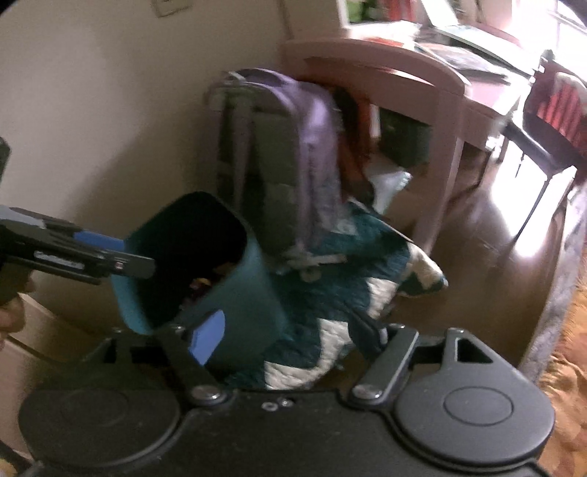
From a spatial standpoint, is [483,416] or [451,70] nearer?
[483,416]

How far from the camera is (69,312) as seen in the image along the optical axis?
1.984 feet

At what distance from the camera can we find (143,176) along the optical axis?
0.591 metres

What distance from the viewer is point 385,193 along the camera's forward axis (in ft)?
2.785

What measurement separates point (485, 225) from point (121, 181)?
1.376 meters

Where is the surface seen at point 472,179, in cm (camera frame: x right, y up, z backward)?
(95.5, 37.9, -114.7)

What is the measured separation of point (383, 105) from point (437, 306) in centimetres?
70.5

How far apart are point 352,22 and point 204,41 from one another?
34.3cm

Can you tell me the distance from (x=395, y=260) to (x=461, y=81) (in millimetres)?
419

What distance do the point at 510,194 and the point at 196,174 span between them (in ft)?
4.782

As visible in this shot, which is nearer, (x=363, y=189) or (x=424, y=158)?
(x=363, y=189)

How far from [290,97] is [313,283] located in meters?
0.389

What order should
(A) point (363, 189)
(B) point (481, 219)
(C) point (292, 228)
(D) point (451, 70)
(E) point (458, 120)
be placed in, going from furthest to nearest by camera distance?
(B) point (481, 219), (A) point (363, 189), (C) point (292, 228), (E) point (458, 120), (D) point (451, 70)

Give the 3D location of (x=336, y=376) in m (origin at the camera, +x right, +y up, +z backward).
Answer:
(0.162, -0.400, -0.819)

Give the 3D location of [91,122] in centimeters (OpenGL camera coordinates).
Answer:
(-41.8, 28.0, -43.0)

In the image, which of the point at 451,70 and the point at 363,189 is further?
the point at 363,189

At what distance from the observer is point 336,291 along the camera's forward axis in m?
0.593

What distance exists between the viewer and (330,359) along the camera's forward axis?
0.572m

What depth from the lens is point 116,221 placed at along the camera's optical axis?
1.994 ft

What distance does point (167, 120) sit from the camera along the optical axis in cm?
54.6

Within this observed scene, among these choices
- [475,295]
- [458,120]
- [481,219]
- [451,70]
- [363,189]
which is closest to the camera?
[451,70]

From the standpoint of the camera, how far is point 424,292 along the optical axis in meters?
0.743

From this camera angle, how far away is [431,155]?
49.4 centimetres
